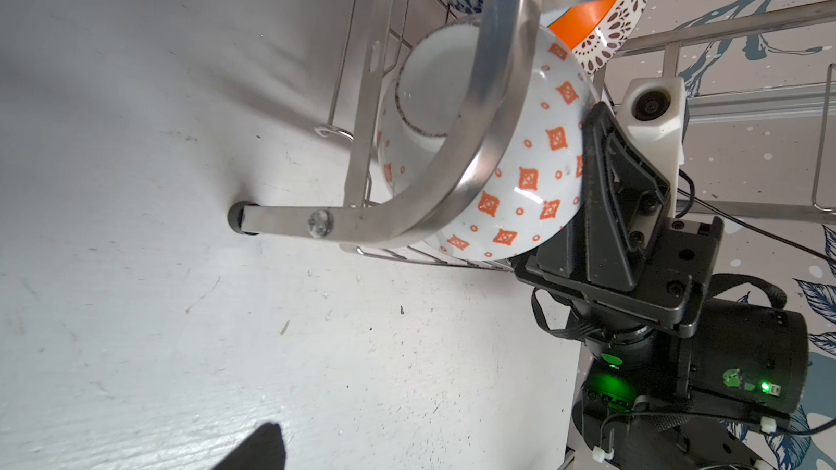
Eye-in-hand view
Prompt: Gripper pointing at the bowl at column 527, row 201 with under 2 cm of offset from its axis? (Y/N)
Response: N

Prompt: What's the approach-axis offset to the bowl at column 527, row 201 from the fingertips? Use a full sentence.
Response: Along where the gripper points, the separation between its tips and the bowl at column 527, row 201 is 68 mm.

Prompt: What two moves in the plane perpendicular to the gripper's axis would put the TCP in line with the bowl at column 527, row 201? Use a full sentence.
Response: The in-plane displacement from the gripper axis to the bowl at column 527, row 201 amounts to 31 mm to the right and 37 mm up.

